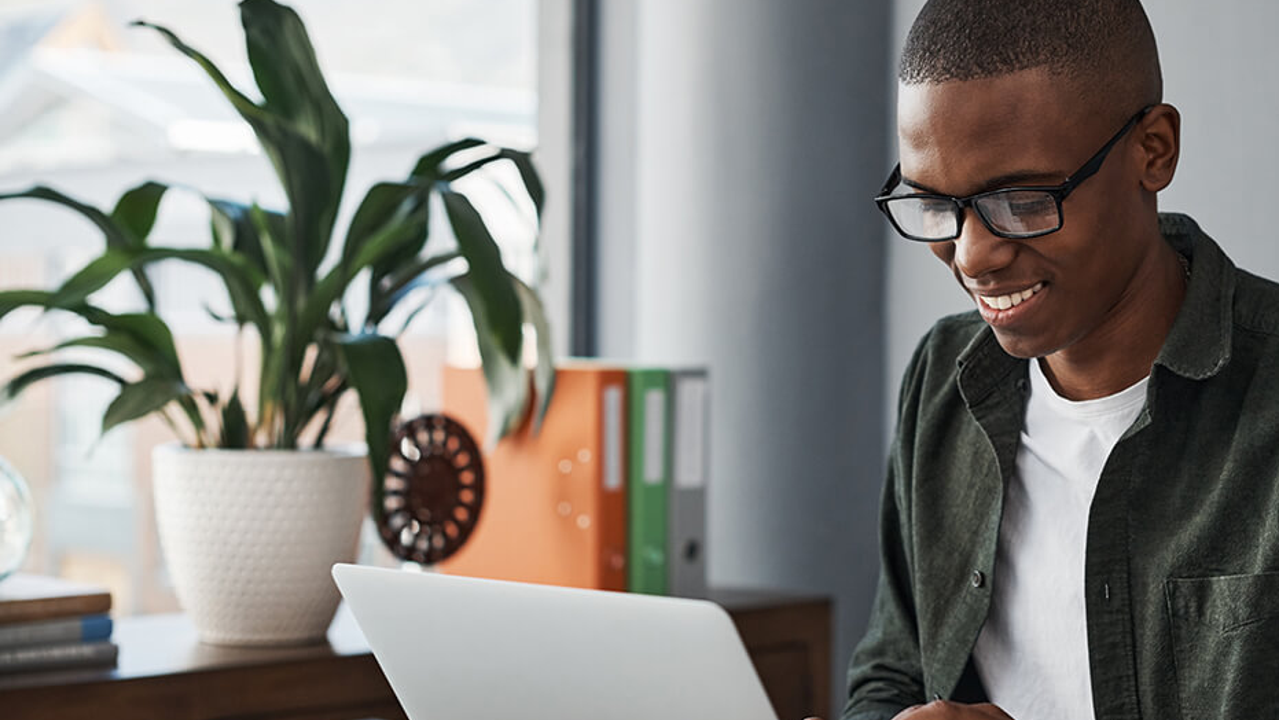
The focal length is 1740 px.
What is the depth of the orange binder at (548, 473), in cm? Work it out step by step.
Edges: (571, 362), (571, 587)
True size ~ 33.2 cm
Apparent size = 587 - 362 = 225 px
Distance from the camera = focal length * true size / apparent size = 1740 * 33.2 / 225 = 256.7 cm
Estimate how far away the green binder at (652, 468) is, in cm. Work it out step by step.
Edges: (651, 369), (648, 593)
True size ~ 33.3 cm
Apparent size = sqrt((651 - 648)**2 + (593 - 369)**2) = 224 px
Distance from the camera = focal length * true size / apparent size = 1740 * 33.3 / 224 = 258.7 cm
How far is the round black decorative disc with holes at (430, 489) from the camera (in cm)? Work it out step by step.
Edges: (430, 412), (430, 566)
True size ~ 21.6 cm
Apparent size = 566 - 412 = 154 px
Distance from the camera = focal length * true size / apparent size = 1740 * 21.6 / 154 = 244.1 cm
